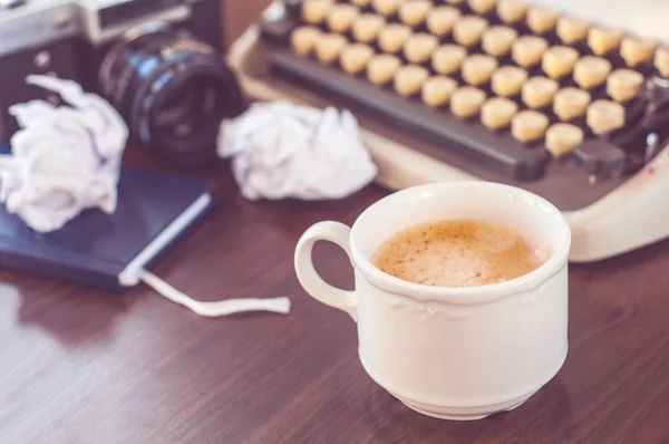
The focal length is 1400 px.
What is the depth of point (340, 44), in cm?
68.5
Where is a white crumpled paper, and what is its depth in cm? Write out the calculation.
Position in the image: (296, 152)
Edges: (219, 143), (375, 165)
Size in pixels = sqrt((375 - 219)^2 + (165 - 143)^2) = 158 px
Actual size: about 7.1 cm
Depth = focal length * actual size / size in pixels = 1400 * 7.1 / 158 = 62.9 cm
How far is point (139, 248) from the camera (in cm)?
59.3
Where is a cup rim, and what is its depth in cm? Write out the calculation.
Position in the image: (463, 292)
Edges: (351, 259), (570, 248)
Size in pixels = sqrt((570 - 351)^2 + (259 - 248)^2) = 219 px
Actual size: about 7.3 cm
Depth = focal length * actual size / size in pixels = 1400 * 7.3 / 219 = 46.7 cm
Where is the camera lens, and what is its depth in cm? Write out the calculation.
Position in the image: (171, 90)
Edges: (120, 38), (215, 155)
Size in pixels = sqrt((215 - 120)^2 + (155 - 38)^2) = 151 px
Actual size: about 7.1 cm
Depth = focal length * actual size / size in pixels = 1400 * 7.1 / 151 = 65.8 cm
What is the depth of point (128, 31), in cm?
67.6
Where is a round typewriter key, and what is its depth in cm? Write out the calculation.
Position in the image: (604, 116)
Edges: (585, 119), (623, 114)
Size in pixels = sqrt((623 - 585)^2 + (119 - 114)^2) = 38 px
Actual size: about 1.6 cm
Depth = focal length * actual size / size in pixels = 1400 * 1.6 / 38 = 58.9 cm
